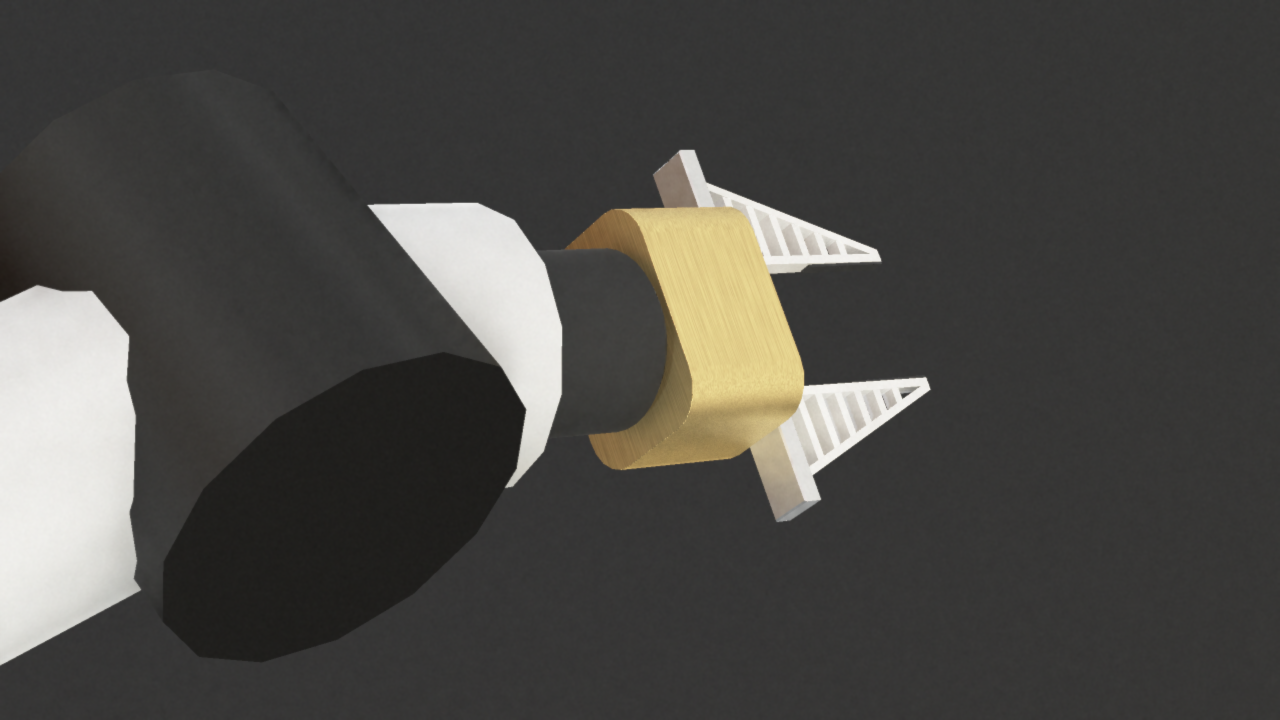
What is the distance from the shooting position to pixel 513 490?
5.691ft

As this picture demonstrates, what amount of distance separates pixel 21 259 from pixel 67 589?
0.265 feet

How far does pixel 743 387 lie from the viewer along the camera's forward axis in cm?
66.7

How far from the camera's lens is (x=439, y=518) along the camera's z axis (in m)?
0.61

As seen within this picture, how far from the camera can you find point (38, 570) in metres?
0.55

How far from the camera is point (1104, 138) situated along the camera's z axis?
1.90 m

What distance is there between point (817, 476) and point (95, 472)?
1.21 m

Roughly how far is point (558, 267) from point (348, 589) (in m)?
0.10

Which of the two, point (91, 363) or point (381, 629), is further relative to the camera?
point (381, 629)

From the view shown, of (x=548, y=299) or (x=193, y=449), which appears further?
(x=548, y=299)

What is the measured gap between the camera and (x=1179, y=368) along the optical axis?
1776mm

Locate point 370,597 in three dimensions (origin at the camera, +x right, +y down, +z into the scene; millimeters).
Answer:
(-65, 58, 613)

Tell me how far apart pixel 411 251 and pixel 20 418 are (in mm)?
106

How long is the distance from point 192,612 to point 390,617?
1.11m

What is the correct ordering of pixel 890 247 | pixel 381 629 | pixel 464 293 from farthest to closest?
1. pixel 890 247
2. pixel 381 629
3. pixel 464 293

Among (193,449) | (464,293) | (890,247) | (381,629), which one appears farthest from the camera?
(890,247)

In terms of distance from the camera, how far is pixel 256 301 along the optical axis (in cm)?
55.9

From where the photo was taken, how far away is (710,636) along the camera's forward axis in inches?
65.42

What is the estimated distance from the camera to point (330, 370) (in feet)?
1.79

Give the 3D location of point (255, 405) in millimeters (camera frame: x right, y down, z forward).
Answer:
(-83, 10, 543)

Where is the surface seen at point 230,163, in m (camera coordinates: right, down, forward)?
(-0.095, -0.046, 0.587)

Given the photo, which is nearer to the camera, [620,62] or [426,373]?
[426,373]

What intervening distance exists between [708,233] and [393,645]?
3.360ft
